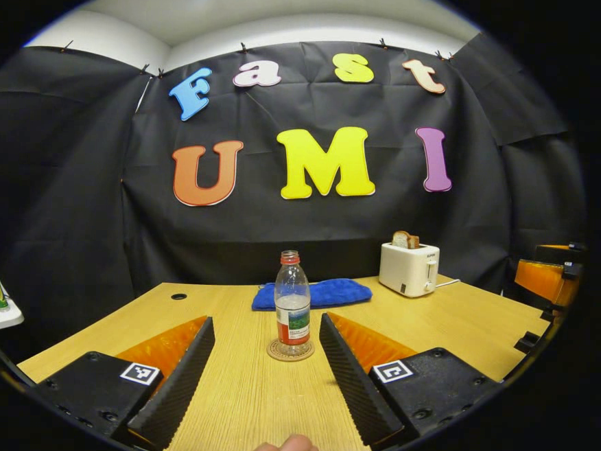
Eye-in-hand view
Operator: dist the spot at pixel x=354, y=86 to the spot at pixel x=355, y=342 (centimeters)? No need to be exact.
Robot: Approximately 104 centimeters.
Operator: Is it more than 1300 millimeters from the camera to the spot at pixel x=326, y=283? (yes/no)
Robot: no
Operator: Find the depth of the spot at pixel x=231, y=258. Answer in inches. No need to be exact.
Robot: It's roughly 29 inches from the lens.
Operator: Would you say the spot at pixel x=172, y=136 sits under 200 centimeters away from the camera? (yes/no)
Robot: yes
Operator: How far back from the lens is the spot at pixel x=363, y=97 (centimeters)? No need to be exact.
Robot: Roughly 77 centimeters.
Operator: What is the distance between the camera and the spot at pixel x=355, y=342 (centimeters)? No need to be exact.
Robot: Close to 11 centimeters.
